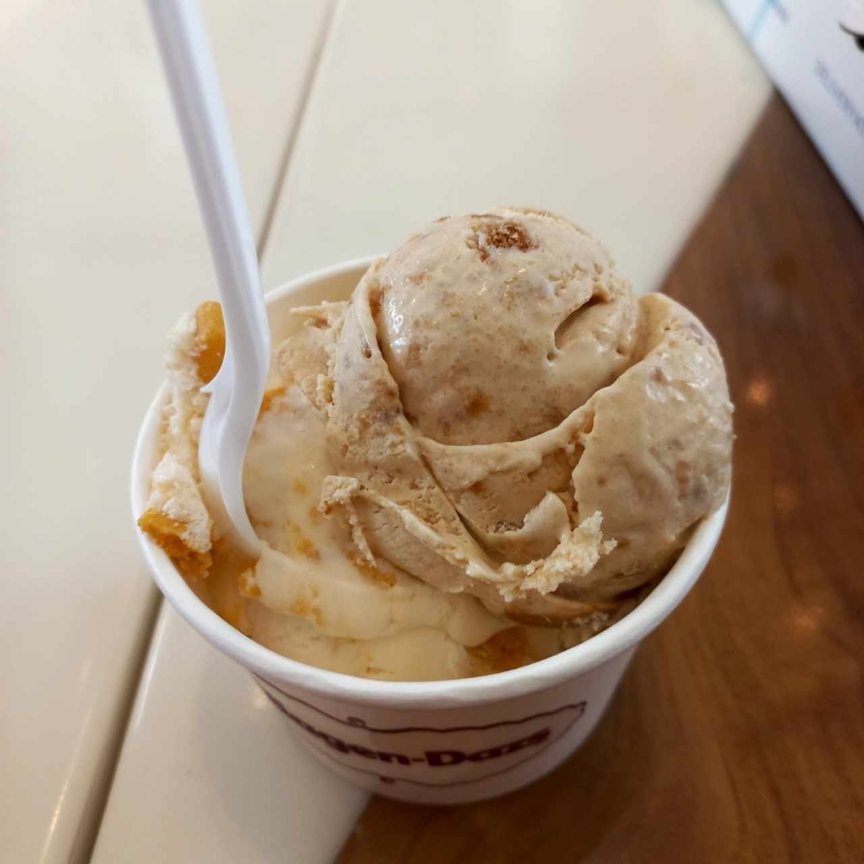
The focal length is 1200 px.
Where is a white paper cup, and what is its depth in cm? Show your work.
Location: (443, 712)
Opposite edges: (132, 487), (573, 750)
Size in the image = √((573 − 132)² + (750 − 487)²) = 513 px
Actual size ≈ 7.8 cm
Depth = focal length × actual size ÷ size in the image = 1200 × 7.8 ÷ 513 = 18.2 cm
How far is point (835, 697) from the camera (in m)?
0.209
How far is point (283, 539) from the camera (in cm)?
19.1
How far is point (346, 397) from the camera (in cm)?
18.9
